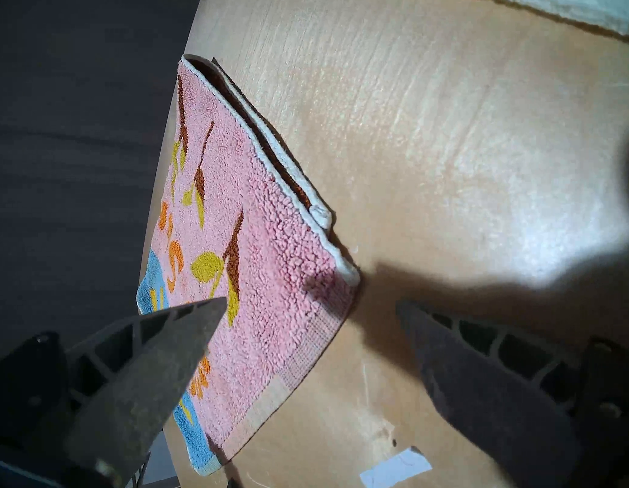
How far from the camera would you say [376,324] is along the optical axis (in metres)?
0.124

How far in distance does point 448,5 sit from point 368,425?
175 millimetres

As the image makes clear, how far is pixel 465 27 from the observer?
0.284 ft

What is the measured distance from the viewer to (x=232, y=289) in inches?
8.33

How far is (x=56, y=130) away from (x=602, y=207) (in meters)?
1.161

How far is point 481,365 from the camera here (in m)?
0.065

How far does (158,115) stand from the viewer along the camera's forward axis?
0.893 metres

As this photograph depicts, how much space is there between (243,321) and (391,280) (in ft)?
0.398

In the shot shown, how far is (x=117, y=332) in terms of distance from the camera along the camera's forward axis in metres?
0.074

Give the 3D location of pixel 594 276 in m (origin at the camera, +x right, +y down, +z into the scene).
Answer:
(0.073, 0.009, 0.065)

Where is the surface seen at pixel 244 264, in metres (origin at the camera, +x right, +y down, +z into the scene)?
(-0.045, 0.013, 0.192)

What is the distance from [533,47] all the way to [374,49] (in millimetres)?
67

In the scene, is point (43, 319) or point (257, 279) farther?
point (43, 319)

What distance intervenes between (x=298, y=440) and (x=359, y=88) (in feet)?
0.642

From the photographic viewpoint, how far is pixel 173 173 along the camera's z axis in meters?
0.338

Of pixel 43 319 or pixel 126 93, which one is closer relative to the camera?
pixel 126 93

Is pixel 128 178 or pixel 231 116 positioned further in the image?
pixel 128 178

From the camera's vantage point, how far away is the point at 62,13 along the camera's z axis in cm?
55.5

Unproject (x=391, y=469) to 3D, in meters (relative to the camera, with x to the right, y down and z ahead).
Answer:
(0.033, 0.098, 0.118)

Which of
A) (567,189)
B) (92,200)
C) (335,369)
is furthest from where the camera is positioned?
(92,200)

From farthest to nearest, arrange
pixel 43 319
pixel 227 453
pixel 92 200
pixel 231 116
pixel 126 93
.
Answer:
pixel 43 319
pixel 92 200
pixel 126 93
pixel 227 453
pixel 231 116

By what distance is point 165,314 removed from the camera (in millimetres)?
87

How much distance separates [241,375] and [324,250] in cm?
13.0
